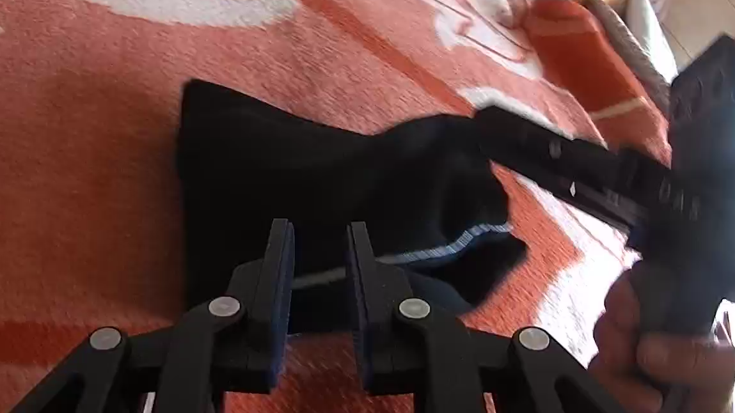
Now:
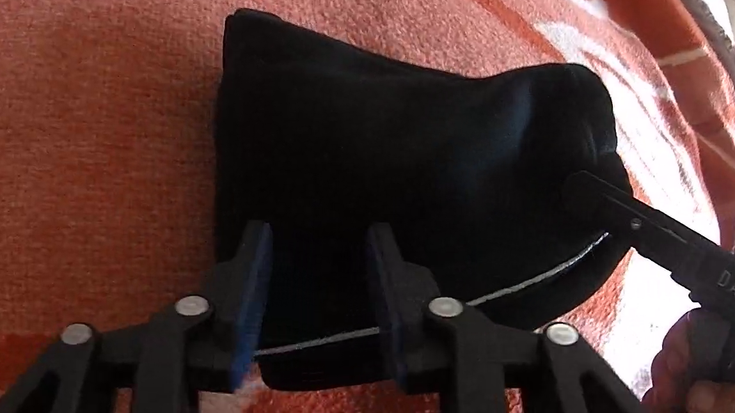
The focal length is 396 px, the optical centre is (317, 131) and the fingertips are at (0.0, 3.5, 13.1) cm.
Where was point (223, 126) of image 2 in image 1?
[181, 171]
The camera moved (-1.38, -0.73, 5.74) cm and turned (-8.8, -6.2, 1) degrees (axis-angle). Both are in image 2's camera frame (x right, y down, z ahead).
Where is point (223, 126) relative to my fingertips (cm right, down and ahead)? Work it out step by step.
Same point in image 1: (181, 171)
Lens distortion: too large to triangulate
Estimated depth ≈ 14.5 cm
Right of the camera = (x - centre x) * depth / focal length = (223 - 317) * 14.5 / 396 = -3.4 cm
Down from the camera = (y - centre y) * depth / focal length = (126 - 131) * 14.5 / 396 = -0.2 cm
From the fingertips = (right, down, depth) - fingertips = (-3.4, -0.2, 14.5) - (0.0, 3.5, 13.1) = (-3.4, -3.7, 1.4) cm
Between the fingers? no
